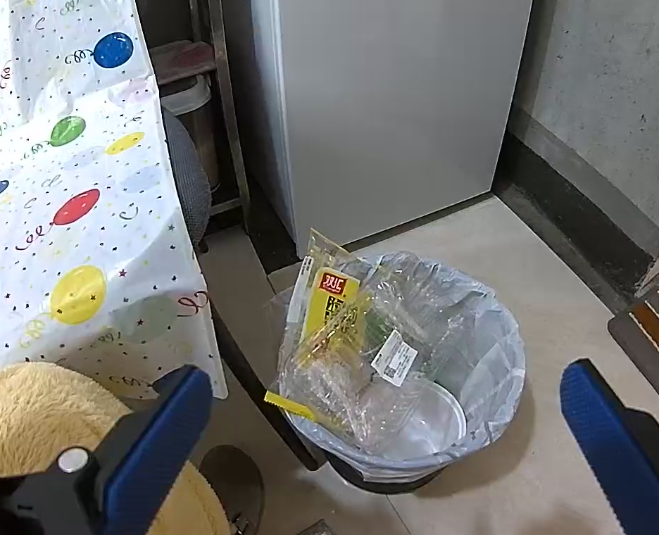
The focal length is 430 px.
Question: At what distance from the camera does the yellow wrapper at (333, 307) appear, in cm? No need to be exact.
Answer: about 48 centimeters

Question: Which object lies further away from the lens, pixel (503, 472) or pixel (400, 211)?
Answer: pixel (400, 211)

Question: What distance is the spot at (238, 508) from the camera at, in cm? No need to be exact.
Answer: about 57 centimeters

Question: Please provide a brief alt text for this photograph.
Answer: Lined bin holding discarded plastic packaging

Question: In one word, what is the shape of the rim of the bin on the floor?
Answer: Round

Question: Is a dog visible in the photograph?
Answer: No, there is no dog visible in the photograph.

